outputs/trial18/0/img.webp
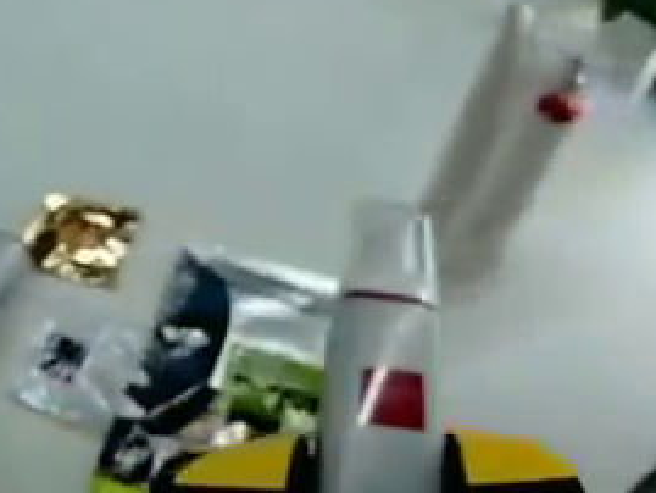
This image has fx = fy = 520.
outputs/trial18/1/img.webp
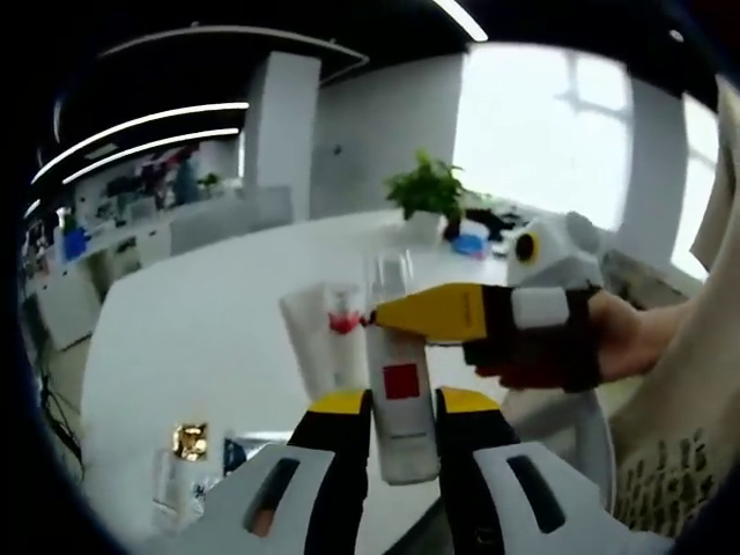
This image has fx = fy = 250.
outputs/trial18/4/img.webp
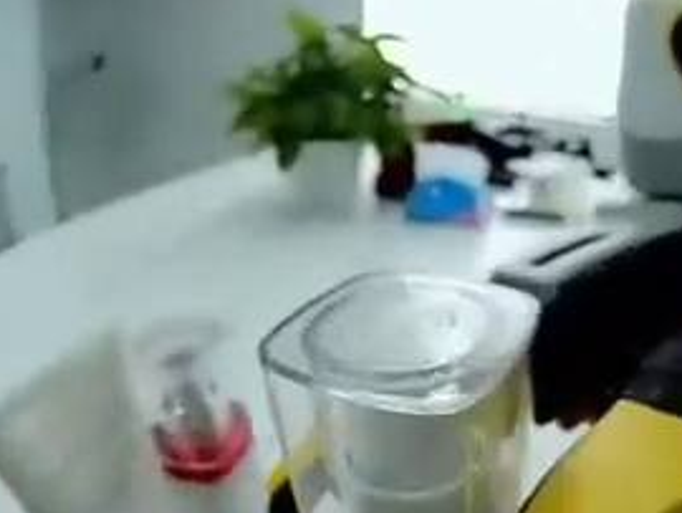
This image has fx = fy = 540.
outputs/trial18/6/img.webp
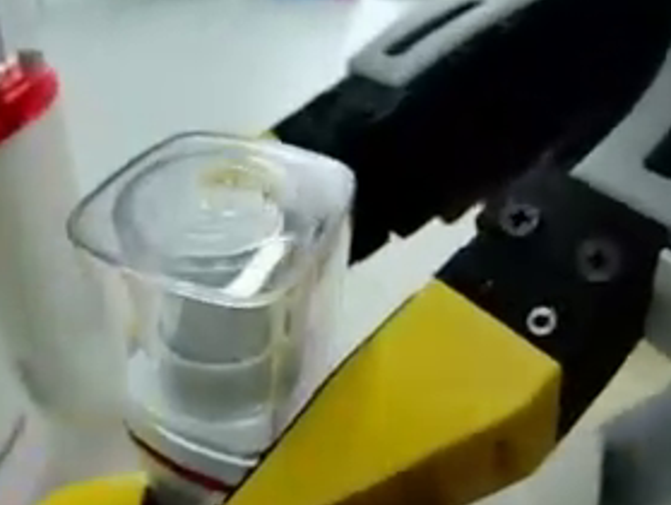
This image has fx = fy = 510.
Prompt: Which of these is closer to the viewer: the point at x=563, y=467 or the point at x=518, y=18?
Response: The point at x=518, y=18 is in front.

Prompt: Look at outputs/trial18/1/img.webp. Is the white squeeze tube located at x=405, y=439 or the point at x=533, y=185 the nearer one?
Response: The white squeeze tube located at x=405, y=439, by the look of it.

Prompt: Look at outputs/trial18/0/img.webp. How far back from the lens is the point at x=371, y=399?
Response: Somewhere near 4.3 inches.

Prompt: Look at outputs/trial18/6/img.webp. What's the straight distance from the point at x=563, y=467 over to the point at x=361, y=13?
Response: Best guess: 25.0 inches.

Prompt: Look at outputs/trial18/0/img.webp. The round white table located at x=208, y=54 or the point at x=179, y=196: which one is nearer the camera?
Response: The point at x=179, y=196, I think.

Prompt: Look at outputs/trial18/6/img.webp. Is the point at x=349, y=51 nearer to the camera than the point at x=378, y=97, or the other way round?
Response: The point at x=378, y=97 is closer.

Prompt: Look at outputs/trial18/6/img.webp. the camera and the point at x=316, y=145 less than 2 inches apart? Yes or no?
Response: no

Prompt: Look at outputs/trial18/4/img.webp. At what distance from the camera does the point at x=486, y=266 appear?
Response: Close to 27.5 inches.

